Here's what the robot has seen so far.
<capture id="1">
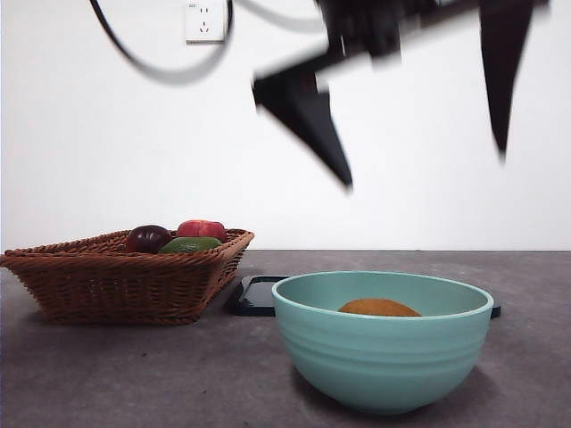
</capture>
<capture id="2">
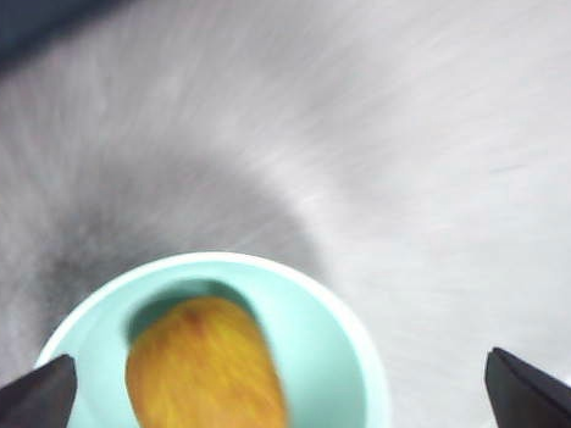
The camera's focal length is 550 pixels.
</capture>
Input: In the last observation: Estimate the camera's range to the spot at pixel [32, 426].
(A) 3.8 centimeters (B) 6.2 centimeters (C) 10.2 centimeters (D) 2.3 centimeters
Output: C
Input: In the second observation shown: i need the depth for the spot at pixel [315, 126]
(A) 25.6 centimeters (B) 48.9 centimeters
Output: A
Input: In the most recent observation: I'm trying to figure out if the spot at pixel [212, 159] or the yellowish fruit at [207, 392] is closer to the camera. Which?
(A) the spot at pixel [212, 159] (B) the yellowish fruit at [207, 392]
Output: B
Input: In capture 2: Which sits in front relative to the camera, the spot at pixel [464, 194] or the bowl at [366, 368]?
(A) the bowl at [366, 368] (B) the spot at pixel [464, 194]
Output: A
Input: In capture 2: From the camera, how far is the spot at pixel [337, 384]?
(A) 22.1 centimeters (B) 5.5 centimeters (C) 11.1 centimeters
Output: A
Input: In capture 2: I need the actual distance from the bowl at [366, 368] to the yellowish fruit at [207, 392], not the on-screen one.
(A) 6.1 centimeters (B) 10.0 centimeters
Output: A
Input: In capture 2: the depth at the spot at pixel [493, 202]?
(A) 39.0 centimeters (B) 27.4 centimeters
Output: B
